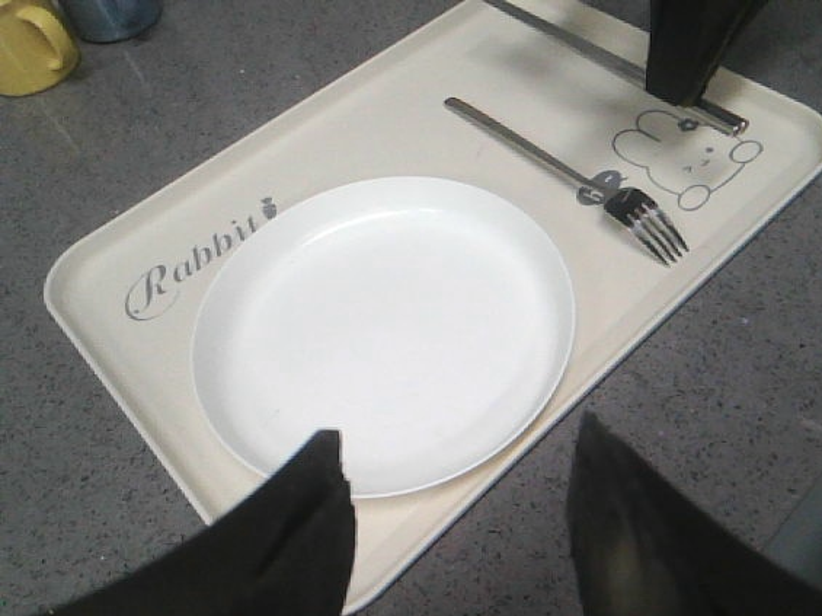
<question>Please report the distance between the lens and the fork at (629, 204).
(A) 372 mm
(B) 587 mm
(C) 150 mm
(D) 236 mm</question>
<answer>(A)</answer>
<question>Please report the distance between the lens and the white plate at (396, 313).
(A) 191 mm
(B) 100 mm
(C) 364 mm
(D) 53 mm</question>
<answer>(C)</answer>
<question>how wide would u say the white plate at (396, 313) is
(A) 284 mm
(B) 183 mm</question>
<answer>(B)</answer>
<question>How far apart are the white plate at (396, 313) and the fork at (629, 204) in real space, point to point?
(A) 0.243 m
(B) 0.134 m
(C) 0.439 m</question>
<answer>(B)</answer>
